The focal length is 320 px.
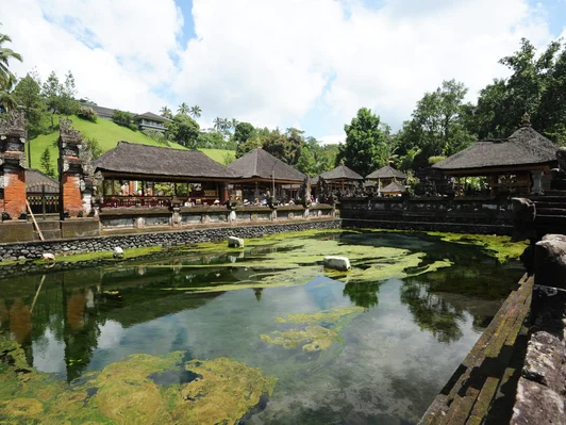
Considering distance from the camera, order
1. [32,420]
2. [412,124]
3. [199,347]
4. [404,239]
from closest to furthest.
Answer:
[32,420] < [199,347] < [404,239] < [412,124]

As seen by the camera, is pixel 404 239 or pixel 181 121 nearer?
pixel 404 239

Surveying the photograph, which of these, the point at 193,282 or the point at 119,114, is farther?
the point at 119,114

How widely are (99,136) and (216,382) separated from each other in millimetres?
62250

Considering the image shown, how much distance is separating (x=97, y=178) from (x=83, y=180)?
2.21 meters

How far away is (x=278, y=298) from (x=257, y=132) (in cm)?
7283

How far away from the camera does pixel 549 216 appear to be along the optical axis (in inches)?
216

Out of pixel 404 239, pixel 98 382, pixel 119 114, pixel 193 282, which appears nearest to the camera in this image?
pixel 98 382

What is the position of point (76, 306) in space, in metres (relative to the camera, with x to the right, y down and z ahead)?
(-5.16, 2.33, 7.97)

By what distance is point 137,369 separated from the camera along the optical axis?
199 inches

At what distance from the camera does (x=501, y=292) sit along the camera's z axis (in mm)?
8620

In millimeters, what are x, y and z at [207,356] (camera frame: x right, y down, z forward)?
(-1277, 2438, 5460)

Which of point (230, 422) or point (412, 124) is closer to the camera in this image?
point (230, 422)

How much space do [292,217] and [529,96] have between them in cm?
2145

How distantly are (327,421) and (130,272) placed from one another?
369 inches

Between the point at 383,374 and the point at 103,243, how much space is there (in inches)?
521

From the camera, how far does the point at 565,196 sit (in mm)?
5848

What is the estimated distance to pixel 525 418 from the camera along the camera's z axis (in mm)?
1393

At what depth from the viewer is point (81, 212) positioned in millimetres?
13989

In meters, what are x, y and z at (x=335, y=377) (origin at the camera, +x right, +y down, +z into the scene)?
(0.78, 2.45, 4.80)

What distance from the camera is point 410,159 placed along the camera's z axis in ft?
148

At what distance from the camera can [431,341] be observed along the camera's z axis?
5.95m

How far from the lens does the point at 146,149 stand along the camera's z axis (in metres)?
22.3
